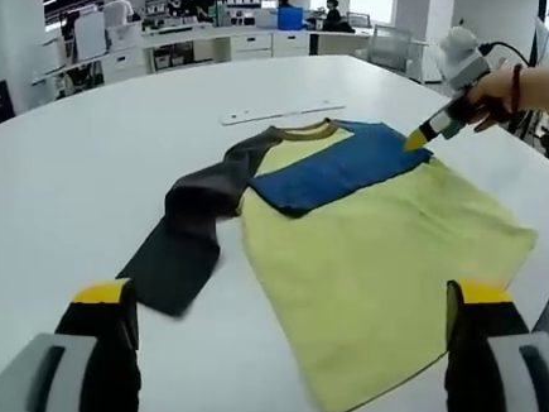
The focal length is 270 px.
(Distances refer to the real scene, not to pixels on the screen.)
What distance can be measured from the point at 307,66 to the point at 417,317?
932 millimetres

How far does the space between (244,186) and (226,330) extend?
19.2 centimetres

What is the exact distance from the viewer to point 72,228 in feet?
0.97

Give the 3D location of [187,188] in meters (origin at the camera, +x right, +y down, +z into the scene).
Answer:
(-0.102, -0.018, 0.302)

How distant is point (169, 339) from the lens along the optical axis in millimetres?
201

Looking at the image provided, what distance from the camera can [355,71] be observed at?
2.839 ft

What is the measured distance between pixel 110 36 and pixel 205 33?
3.233 ft

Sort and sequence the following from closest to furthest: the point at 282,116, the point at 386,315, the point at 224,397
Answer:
the point at 224,397, the point at 386,315, the point at 282,116

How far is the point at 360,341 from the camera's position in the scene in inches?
7.69

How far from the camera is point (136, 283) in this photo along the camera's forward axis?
0.787ft

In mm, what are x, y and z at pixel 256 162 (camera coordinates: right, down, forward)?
(-27, -65, 397)

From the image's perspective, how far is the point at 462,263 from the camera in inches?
9.51

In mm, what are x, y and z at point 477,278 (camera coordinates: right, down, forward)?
(220, 89, 223)

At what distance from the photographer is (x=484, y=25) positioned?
8.573 ft

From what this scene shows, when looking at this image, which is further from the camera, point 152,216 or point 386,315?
point 152,216

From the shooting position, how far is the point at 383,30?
2.28 m

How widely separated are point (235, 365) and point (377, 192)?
0.887 feet

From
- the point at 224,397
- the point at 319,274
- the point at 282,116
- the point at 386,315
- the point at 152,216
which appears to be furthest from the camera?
the point at 282,116

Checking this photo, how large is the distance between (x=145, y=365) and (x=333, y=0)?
561.0cm

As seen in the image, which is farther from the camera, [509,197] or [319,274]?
[509,197]

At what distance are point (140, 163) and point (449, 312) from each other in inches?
18.25

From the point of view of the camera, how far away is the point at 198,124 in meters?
0.53
